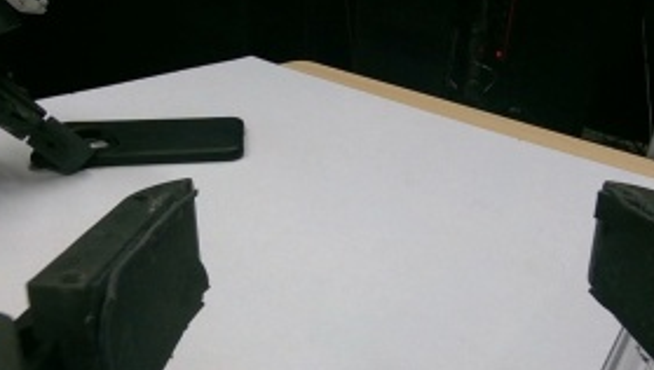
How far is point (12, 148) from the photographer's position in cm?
43.7

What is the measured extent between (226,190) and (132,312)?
31.1 cm

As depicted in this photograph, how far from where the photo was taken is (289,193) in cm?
37.7

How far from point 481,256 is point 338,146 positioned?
0.597 feet

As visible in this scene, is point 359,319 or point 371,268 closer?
point 359,319

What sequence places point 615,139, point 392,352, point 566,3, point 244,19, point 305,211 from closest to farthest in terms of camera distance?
point 392,352 < point 305,211 < point 244,19 < point 566,3 < point 615,139

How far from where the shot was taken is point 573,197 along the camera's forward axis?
37.2 cm

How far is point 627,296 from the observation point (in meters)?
0.088

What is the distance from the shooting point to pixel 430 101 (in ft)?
2.028

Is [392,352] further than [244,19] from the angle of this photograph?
No

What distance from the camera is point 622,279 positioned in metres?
0.090

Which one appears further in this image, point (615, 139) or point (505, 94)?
point (505, 94)

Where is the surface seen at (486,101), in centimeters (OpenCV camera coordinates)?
(68.6, -35.7, 214.3)

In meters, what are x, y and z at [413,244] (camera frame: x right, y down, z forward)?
(0.055, 0.038, 0.320)

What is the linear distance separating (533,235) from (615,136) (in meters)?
1.810

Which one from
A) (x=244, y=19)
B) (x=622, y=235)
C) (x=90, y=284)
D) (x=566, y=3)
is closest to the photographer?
(x=90, y=284)

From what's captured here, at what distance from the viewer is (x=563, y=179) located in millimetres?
399

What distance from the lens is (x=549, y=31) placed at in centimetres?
176.5

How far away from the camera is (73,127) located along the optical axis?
44.8 centimetres

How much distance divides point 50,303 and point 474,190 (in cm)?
35.0

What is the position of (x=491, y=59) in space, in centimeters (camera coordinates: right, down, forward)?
(69.2, -52.8, 209.5)

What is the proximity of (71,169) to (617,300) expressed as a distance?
1.291ft

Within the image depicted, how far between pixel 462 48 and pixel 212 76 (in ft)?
5.084
